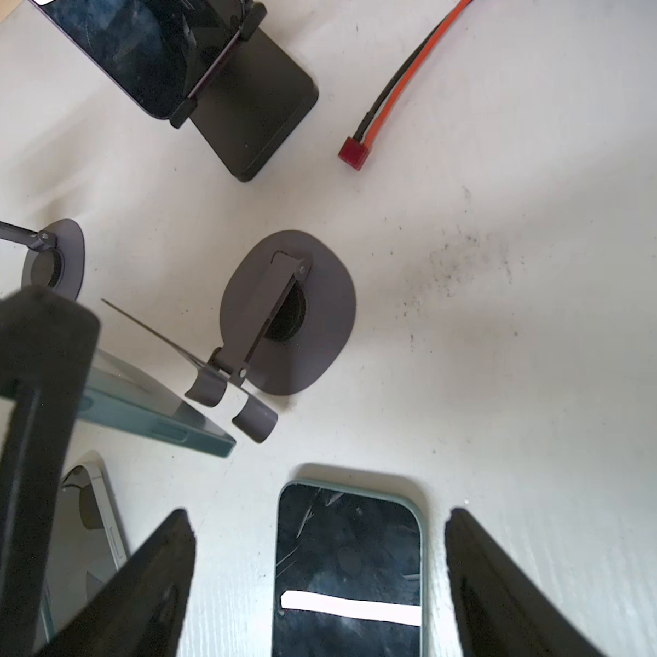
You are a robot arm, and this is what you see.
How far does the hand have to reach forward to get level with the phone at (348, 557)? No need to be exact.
4 cm.

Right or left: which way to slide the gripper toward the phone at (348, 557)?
Right.

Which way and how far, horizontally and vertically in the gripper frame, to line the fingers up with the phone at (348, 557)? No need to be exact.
1 cm right; 8 cm down.

